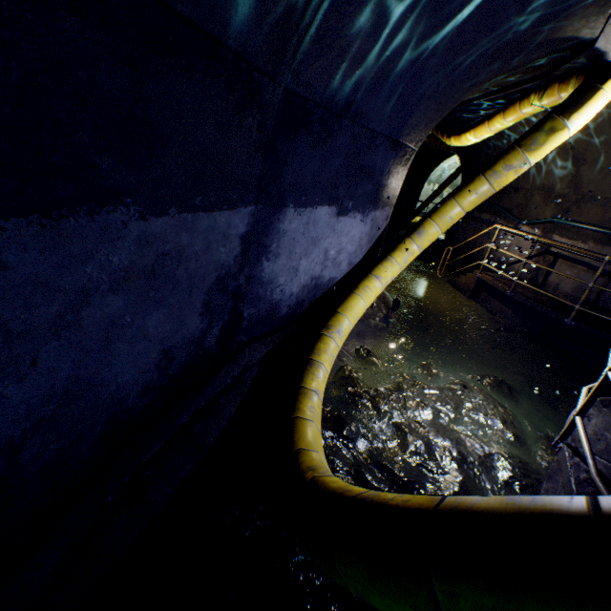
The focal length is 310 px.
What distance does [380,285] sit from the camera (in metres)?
4.67

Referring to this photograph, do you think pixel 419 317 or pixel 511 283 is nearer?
pixel 419 317

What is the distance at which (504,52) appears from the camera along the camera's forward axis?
387 centimetres

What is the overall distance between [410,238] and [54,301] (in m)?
4.60

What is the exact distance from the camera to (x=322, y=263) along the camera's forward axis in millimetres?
4273

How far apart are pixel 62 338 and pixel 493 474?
380 centimetres

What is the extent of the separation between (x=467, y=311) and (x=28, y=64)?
8.88 m

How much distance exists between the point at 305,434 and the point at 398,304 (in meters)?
4.14

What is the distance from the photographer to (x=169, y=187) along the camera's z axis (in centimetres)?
183

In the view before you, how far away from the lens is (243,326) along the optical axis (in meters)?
3.45

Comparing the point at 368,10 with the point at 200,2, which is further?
the point at 368,10

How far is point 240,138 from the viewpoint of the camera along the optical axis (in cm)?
226

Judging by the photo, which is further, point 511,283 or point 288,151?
point 511,283

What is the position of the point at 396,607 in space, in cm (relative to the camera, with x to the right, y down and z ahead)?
(35, 116, 117)

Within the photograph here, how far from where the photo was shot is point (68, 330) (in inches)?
59.1

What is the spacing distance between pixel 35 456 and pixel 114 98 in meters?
1.74

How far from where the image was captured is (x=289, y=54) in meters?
2.28

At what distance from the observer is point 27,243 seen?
120 centimetres

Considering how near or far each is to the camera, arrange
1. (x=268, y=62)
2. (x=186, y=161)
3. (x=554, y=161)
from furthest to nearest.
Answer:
(x=554, y=161) > (x=268, y=62) > (x=186, y=161)

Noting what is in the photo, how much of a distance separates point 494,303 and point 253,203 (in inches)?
285

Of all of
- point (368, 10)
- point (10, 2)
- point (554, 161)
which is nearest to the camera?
point (10, 2)

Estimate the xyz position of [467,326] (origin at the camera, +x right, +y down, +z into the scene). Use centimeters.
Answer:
(383, 49, 722)

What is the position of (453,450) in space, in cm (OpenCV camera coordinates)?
(157, 153, 324)
